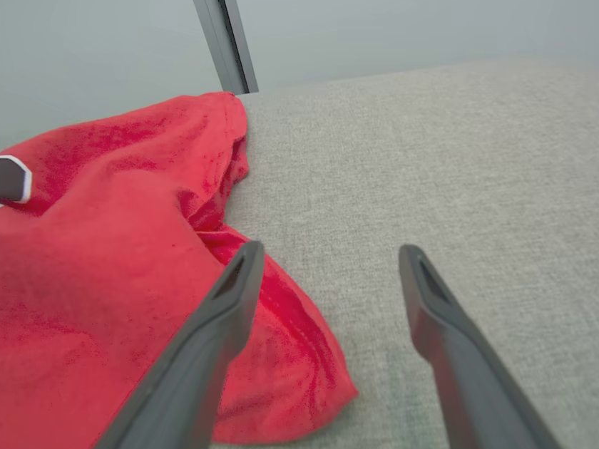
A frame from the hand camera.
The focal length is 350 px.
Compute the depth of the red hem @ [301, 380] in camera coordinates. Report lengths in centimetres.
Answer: 11.5 cm
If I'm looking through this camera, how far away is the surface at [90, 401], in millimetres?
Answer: 131 mm
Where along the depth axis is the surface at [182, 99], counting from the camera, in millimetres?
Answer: 302 mm
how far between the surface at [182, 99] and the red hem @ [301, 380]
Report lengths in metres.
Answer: 0.262 m
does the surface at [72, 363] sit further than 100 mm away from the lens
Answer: yes
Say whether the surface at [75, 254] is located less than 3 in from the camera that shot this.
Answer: no
